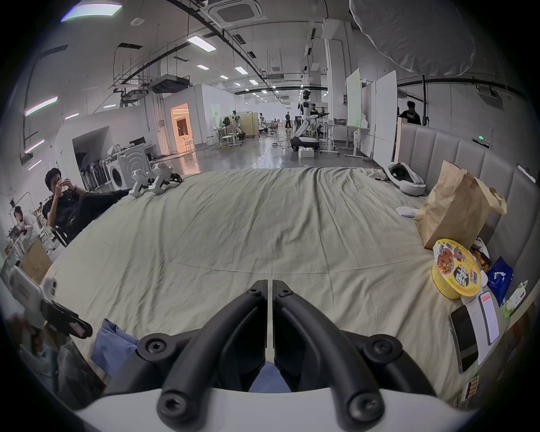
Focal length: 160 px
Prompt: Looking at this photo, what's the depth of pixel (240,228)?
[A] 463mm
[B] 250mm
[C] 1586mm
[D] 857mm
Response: [A]

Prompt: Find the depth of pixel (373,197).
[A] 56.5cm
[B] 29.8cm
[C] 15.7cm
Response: [A]

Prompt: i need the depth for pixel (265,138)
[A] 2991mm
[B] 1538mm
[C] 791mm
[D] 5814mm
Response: [D]

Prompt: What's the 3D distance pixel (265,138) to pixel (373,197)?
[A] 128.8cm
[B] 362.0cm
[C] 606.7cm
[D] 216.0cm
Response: [C]

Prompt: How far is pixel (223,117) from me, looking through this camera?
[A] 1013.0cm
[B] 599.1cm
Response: [B]

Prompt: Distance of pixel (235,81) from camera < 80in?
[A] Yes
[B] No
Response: [B]

